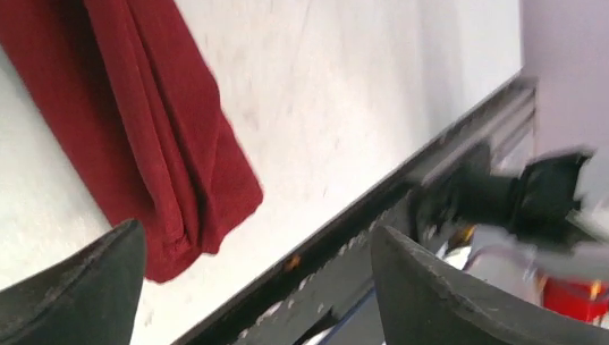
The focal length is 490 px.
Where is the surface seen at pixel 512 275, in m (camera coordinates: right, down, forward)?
(0.317, 0.159, 0.777)

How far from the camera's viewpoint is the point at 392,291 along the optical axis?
127mm

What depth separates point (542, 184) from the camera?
1.584 ft

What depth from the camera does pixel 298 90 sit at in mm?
348

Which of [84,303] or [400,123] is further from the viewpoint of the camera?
[400,123]

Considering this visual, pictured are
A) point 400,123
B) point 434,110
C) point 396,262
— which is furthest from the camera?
point 434,110

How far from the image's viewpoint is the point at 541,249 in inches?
18.86

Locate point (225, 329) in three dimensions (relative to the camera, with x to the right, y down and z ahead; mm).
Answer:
(-53, 103, 315)

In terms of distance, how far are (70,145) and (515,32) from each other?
25.33 inches

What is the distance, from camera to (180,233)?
0.27 m

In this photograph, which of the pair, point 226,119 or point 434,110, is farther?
point 434,110

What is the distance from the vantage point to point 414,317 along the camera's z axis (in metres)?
0.11

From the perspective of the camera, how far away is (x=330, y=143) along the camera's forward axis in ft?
1.26

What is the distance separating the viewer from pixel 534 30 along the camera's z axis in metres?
0.74

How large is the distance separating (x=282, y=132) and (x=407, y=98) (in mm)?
181

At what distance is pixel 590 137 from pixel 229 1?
66.3cm

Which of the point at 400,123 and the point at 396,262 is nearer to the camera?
the point at 396,262

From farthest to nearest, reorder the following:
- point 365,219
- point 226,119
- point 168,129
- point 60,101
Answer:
point 365,219 → point 226,119 → point 168,129 → point 60,101

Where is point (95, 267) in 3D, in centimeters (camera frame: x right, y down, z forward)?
(-4.5, 2.1, 10.2)

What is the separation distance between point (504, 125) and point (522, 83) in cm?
9.3

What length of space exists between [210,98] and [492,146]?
0.48 meters

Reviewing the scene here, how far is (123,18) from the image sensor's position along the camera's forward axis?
22.6 cm

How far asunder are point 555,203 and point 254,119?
0.30 meters
